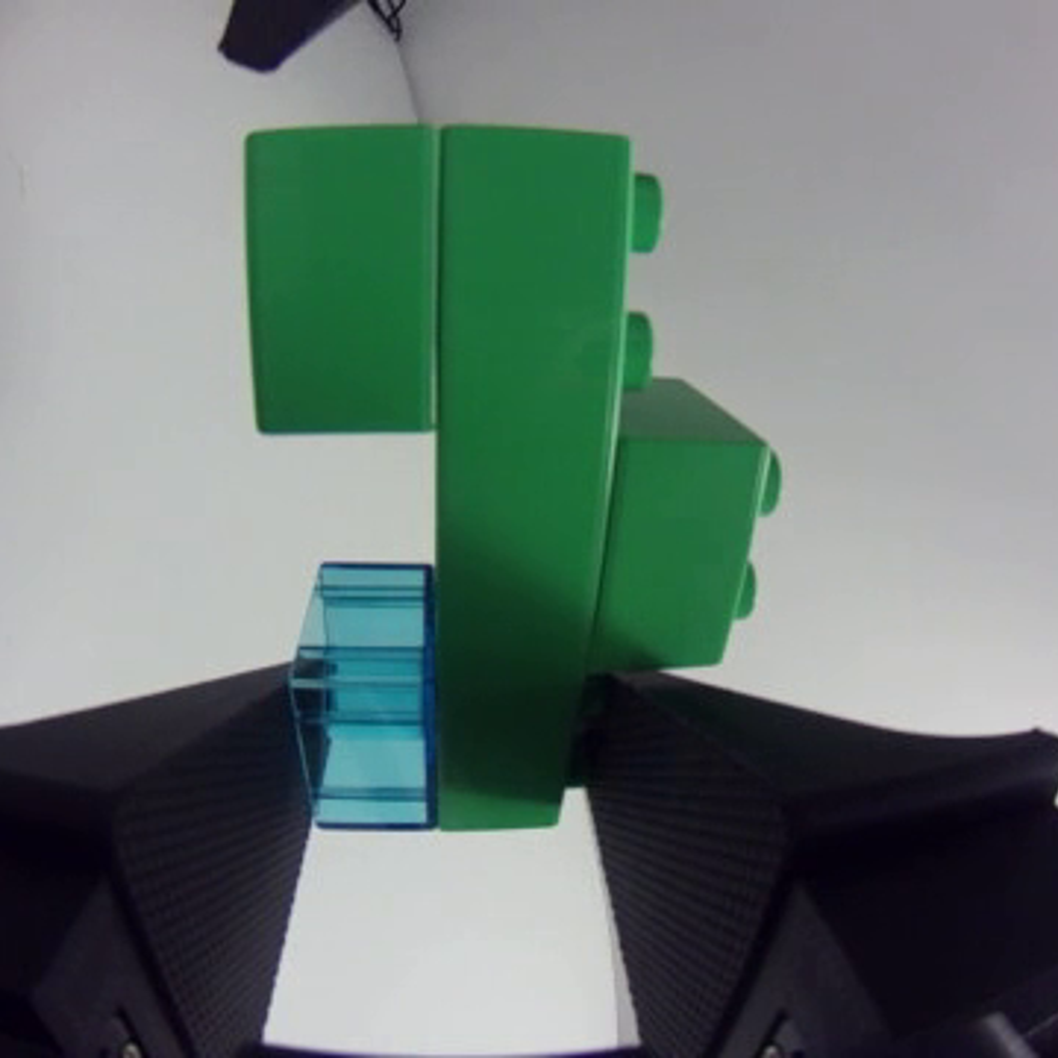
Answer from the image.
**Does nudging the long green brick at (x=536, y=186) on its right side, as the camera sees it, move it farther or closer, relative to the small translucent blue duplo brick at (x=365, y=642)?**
Closer

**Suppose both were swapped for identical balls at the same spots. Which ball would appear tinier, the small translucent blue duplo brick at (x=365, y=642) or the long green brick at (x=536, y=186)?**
The small translucent blue duplo brick

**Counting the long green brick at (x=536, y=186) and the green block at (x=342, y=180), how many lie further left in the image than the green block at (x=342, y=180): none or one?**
None

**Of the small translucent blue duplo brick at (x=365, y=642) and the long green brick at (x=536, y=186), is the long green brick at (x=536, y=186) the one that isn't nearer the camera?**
No

